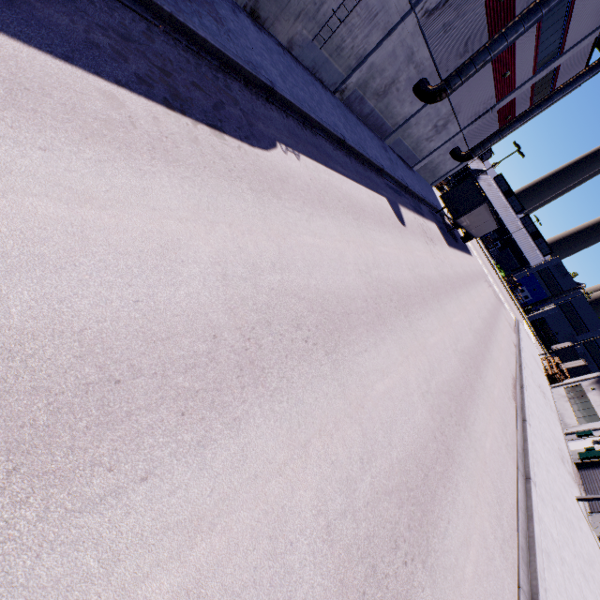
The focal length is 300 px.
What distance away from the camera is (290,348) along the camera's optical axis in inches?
196

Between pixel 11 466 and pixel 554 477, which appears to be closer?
pixel 11 466

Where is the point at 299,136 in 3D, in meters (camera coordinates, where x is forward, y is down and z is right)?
(10.19, -5.56, -0.02)

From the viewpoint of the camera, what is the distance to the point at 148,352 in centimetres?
327

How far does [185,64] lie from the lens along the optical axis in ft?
22.1

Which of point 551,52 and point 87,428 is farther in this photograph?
point 551,52

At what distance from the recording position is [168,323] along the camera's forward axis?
359 cm

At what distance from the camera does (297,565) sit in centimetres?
340

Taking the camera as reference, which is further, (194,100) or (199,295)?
(194,100)

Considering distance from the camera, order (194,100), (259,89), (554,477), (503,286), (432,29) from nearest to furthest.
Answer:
(194,100) < (259,89) < (554,477) < (432,29) < (503,286)

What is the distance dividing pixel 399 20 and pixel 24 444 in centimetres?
2037

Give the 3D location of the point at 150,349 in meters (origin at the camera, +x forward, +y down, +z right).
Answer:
(3.30, 0.54, -1.65)

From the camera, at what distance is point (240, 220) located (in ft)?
18.3

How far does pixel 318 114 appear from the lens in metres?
12.3

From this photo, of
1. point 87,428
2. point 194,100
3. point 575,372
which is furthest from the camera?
point 575,372

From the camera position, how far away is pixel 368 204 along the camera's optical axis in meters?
12.7

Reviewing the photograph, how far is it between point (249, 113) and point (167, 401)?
7.79 meters

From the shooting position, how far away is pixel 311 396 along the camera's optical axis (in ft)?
15.9

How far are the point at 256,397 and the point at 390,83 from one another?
2120cm

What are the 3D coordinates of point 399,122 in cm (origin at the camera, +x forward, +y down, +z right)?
(2227, -1319, 741)

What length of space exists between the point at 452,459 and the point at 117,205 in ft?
29.0

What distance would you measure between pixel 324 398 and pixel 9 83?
5.86m

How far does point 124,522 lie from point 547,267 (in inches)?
3175
